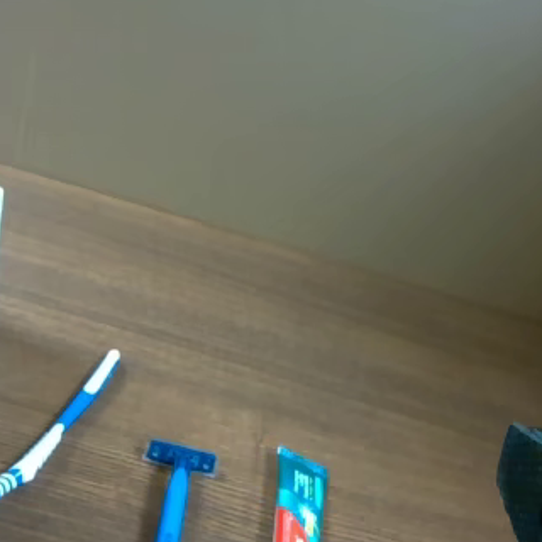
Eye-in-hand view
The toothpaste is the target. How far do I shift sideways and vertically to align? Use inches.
right 1.2, down 7.4
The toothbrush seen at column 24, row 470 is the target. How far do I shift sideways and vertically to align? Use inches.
left 4.5, down 5.7
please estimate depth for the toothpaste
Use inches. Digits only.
12.9
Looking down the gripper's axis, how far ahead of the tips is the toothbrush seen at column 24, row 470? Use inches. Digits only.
5.1
